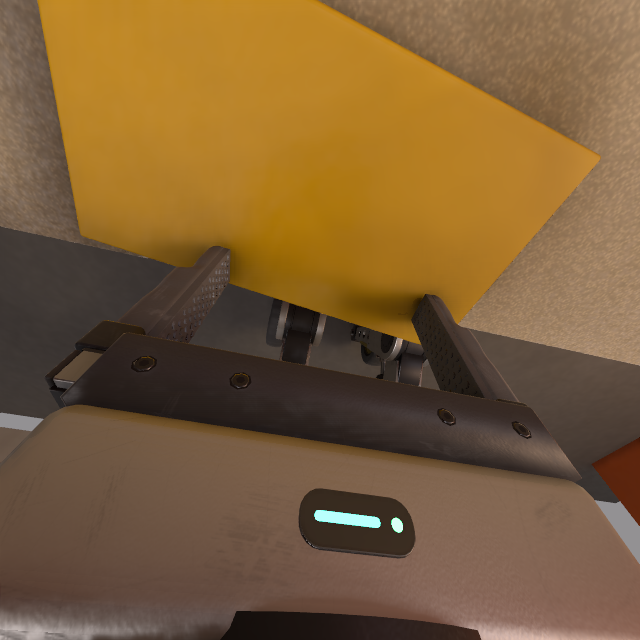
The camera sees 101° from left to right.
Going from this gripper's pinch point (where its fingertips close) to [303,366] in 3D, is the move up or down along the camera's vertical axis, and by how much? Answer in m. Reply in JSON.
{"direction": "down", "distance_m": 0.031}

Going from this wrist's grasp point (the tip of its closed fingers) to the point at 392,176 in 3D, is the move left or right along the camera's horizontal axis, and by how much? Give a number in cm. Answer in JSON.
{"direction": "right", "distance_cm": 2.8}

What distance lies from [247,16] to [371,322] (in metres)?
0.142

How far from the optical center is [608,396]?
4.199ft

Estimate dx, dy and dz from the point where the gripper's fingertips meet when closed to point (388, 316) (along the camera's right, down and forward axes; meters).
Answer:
(0.038, 0.017, 0.011)

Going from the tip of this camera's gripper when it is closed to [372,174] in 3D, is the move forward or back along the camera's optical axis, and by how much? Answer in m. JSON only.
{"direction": "back", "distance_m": 0.034}

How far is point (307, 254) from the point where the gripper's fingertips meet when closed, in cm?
2.2

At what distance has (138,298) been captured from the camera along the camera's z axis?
3.375 feet

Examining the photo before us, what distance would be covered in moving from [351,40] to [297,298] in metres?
0.110

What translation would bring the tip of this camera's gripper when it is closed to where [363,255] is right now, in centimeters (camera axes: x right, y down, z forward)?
(1.9, -1.5, -1.2)

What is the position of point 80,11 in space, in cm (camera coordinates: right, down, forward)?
(-8.3, -10.7, 9.1)

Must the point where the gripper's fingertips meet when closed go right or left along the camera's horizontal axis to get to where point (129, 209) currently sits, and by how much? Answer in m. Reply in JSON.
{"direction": "left", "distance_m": 0.098}

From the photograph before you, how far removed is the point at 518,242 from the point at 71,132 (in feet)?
0.693

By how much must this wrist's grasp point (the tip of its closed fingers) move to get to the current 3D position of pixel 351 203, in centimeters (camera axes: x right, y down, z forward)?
(1.1, -3.6, -2.7)

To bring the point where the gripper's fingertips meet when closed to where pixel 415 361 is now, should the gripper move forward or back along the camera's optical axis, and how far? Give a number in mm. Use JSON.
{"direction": "forward", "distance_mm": 389}

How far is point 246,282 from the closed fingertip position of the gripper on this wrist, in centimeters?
4.7

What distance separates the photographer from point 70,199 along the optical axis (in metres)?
0.148

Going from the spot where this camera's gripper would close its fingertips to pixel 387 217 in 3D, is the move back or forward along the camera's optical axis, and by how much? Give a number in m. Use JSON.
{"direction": "back", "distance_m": 0.024}

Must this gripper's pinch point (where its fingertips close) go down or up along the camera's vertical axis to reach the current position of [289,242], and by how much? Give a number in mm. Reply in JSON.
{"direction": "up", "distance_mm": 21}

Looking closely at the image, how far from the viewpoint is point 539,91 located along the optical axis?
4.53 inches
